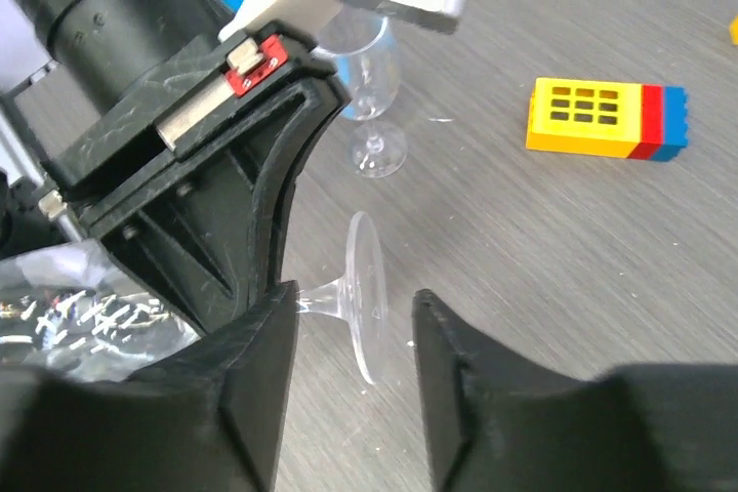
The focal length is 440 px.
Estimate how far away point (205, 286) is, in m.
0.176
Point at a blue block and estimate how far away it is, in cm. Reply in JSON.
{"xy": [674, 115], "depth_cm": 40.8}
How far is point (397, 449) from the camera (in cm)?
38.7
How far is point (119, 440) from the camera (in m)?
0.048
